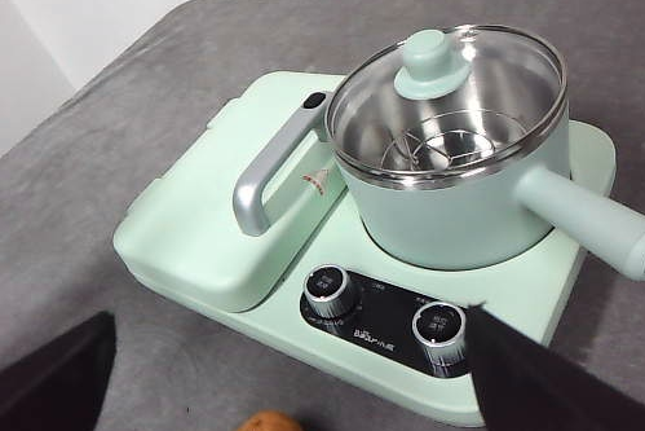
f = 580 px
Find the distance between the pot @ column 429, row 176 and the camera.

The camera is 346 millimeters from the pot @ column 429, row 176.

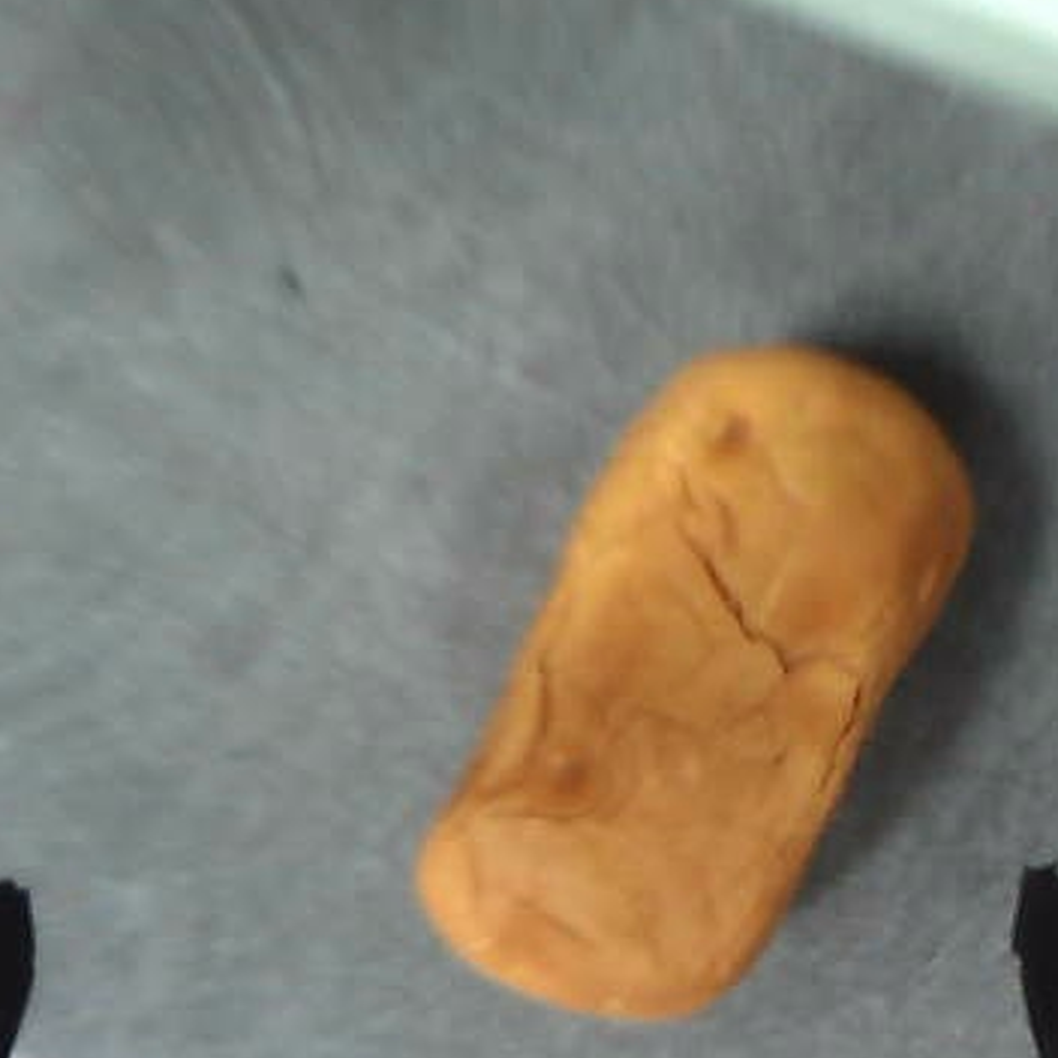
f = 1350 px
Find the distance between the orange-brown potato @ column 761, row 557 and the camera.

The camera is 161 millimeters from the orange-brown potato @ column 761, row 557.

